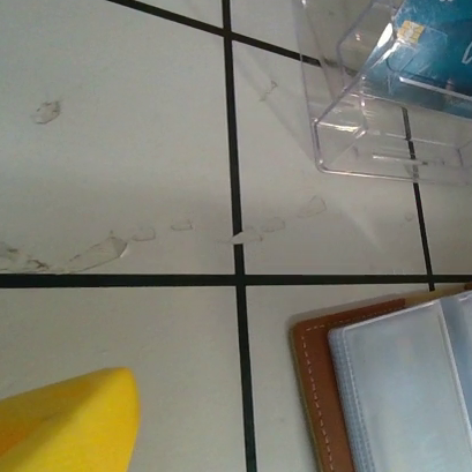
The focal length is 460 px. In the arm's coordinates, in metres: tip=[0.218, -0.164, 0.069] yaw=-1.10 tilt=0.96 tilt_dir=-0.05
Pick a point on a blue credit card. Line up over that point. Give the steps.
Blue credit card: at (467, 32)
Going straight down, the gripper lands at: (191, 387)
Gap right in the image ≈ 0.080 m
Gap up in the image ≈ 0.133 m
Image right, in the arm's axes = (cos(yaw), sin(yaw)) = (cos(-1.10), sin(-1.10)) = (0.454, -0.891)
Image up, in the arm's axes = (-sin(yaw), cos(yaw)) = (0.891, 0.454)
Move = gap right * image right + gap up * image up = 0.080 * (0.454, -0.891) + 0.133 * (0.891, 0.454) = (0.155, -0.011) m
New position = tip + move = (0.218, -0.164) + (0.155, -0.011) = (0.373, -0.175) m
Distance to move = sqrt(0.155^2 + (-0.011)^2) = 0.155 m
Lined up already (within 0.02 m)? 0.155 >= 0.02, so no
